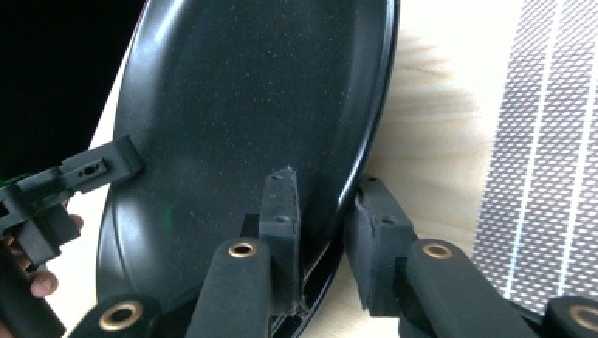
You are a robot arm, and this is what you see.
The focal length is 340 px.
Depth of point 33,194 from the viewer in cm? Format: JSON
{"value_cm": 18.5}
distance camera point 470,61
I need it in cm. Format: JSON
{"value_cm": 14.2}
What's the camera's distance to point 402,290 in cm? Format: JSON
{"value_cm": 7.2}
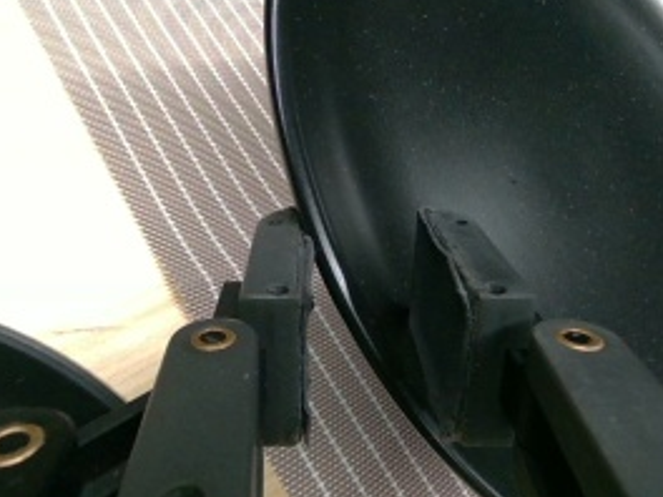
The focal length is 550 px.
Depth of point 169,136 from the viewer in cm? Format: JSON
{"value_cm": 24.1}
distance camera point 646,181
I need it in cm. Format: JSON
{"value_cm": 18.5}
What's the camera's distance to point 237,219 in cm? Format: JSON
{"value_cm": 23.4}
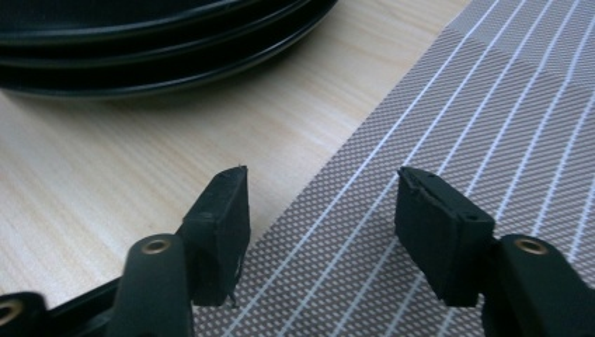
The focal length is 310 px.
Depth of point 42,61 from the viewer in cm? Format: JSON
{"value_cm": 9.7}
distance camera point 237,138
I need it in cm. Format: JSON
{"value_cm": 13.0}
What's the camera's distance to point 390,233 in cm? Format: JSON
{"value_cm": 10.8}
